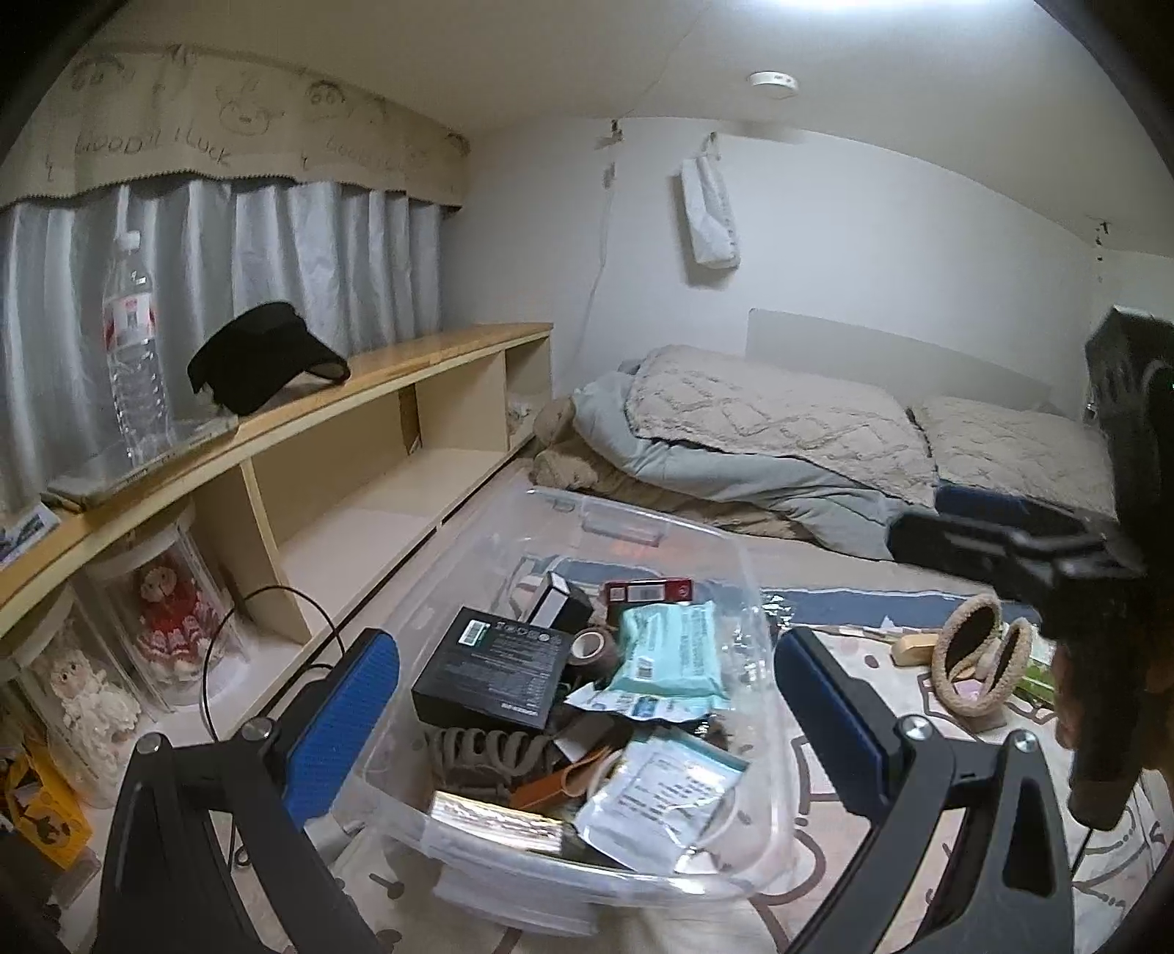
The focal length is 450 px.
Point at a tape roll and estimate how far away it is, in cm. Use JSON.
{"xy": [593, 657], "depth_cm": 37.1}
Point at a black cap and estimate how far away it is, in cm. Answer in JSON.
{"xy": [266, 346], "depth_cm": 39.8}
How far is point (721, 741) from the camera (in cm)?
28.7
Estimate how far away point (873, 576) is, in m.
0.695
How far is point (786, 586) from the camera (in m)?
0.685
